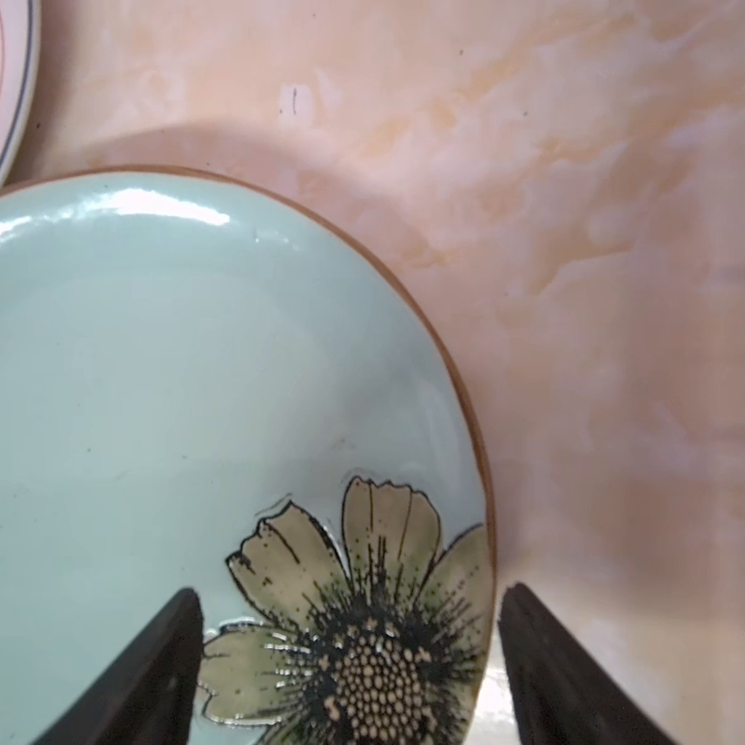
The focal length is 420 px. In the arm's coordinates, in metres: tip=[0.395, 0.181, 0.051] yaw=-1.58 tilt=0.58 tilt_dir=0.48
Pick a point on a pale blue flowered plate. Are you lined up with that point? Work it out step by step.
Pale blue flowered plate: at (166, 386)
Where the gripper would land: (369, 567)
Gap right in the picture ≈ -0.067 m
Gap up in the picture ≈ 0.049 m
Picture right, in the arm's axes = (cos(yaw), sin(yaw)) = (cos(-1.58), sin(-1.58)) = (-0.009, -1.000)
Picture up, in the arm's axes = (-sin(yaw), cos(yaw)) = (1.000, -0.009)
Move = gap right × picture right + gap up × picture up = -0.067 × (-0.009, -1.000) + 0.049 × (1.000, -0.009) = (0.050, 0.067) m
New position = tip + move = (0.395, 0.181) + (0.050, 0.067) = (0.445, 0.248) m
Length of the move = √(0.050² + 0.067²) = 0.084 m
Lined up (within 0.02 m)? 0.084 ≥ 0.02, so no
